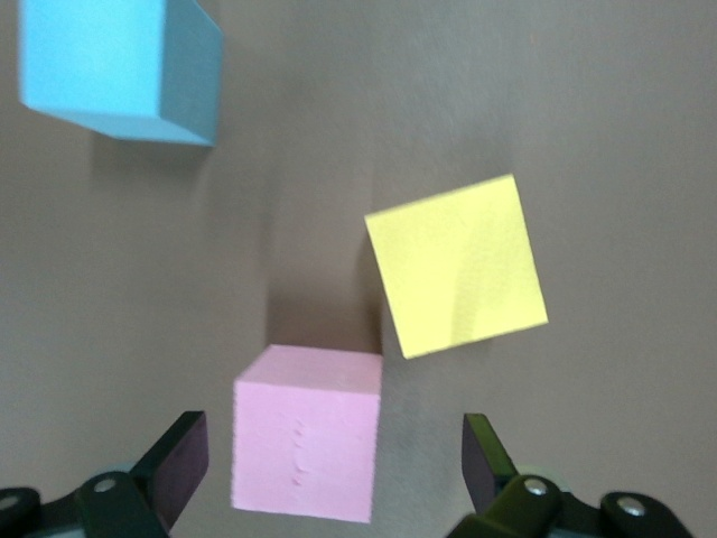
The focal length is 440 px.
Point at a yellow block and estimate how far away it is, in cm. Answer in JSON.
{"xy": [456, 266], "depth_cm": 17.4}
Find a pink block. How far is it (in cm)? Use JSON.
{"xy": [307, 402], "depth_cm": 18.7}
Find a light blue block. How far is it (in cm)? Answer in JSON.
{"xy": [128, 70], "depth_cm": 17.6}
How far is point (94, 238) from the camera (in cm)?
24.6
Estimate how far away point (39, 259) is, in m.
0.249
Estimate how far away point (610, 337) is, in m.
0.235
